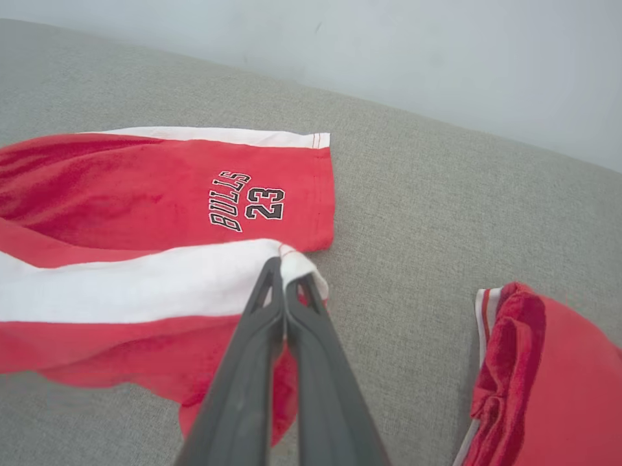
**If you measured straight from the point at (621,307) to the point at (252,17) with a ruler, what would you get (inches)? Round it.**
23 in

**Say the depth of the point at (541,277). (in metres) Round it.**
0.26 m

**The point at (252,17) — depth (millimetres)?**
497 mm

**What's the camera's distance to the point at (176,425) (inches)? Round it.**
7 in

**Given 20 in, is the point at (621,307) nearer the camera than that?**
yes

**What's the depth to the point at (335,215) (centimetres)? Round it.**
27 cm

